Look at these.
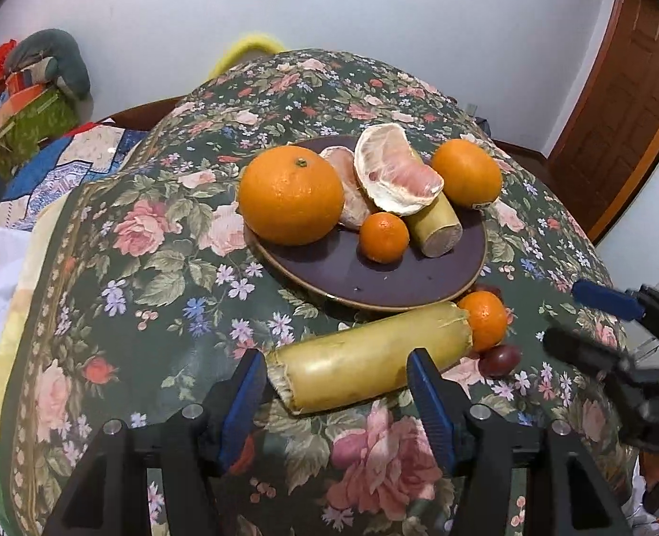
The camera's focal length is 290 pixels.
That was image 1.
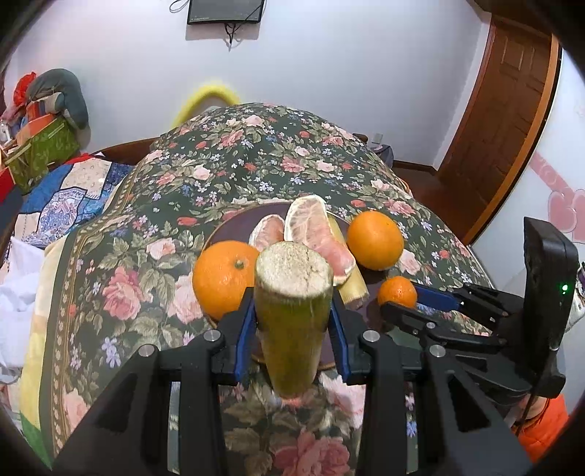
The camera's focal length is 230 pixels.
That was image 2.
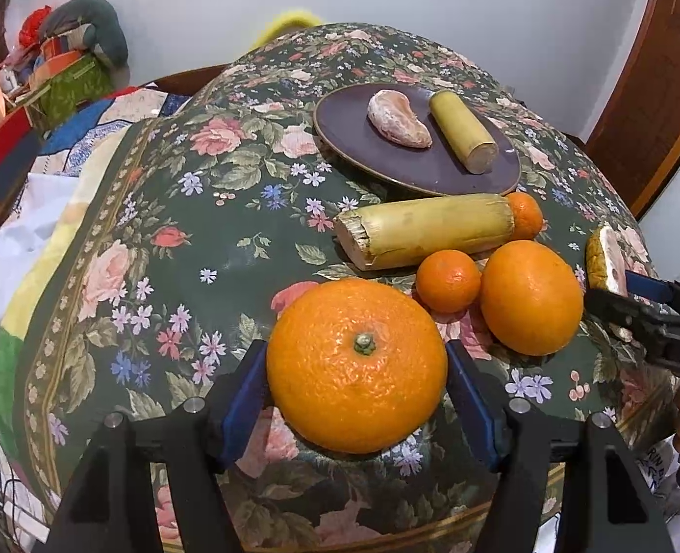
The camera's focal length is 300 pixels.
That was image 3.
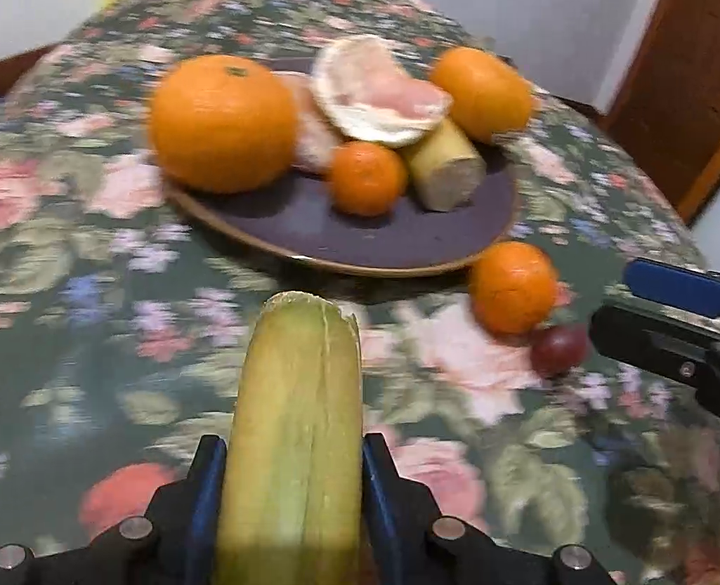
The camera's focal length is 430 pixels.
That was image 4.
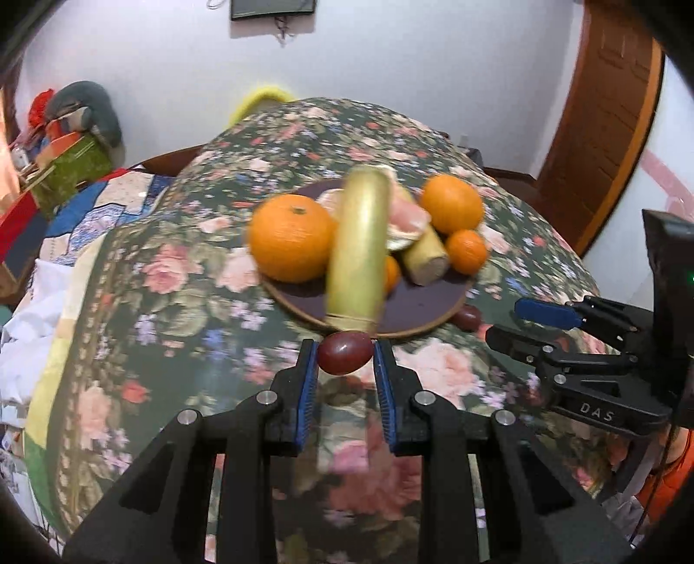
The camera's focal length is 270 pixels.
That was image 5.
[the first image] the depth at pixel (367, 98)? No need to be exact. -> ~461 millimetres
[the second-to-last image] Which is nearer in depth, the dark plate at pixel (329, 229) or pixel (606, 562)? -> pixel (606, 562)
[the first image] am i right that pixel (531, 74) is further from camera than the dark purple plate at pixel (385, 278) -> yes
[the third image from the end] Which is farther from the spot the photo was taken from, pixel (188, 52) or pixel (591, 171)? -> pixel (188, 52)
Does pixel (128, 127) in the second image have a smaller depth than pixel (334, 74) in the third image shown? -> no
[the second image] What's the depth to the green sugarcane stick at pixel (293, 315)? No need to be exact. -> ~89 millimetres
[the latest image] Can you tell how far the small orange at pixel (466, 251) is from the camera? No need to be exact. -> ~193 millimetres
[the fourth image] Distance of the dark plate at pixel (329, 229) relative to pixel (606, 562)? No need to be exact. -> ~176 millimetres
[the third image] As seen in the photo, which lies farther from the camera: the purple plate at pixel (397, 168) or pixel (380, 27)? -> pixel (380, 27)
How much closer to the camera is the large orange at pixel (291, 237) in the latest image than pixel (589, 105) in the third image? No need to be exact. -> 1183 millimetres
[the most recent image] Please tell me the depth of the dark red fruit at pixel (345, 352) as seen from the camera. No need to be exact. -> ~114 millimetres
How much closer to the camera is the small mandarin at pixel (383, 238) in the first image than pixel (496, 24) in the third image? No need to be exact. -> 815 millimetres
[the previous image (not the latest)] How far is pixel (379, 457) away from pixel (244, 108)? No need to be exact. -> ~130 millimetres
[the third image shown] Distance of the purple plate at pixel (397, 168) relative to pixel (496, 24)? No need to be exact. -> ~1649 millimetres
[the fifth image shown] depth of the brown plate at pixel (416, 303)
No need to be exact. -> ~203 millimetres
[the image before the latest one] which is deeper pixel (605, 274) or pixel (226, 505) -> pixel (605, 274)
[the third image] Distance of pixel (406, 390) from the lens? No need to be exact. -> ~87 millimetres
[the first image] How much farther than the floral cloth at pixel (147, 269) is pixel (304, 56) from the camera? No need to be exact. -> ~310 millimetres
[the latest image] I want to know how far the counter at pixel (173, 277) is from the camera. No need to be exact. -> ~185 millimetres
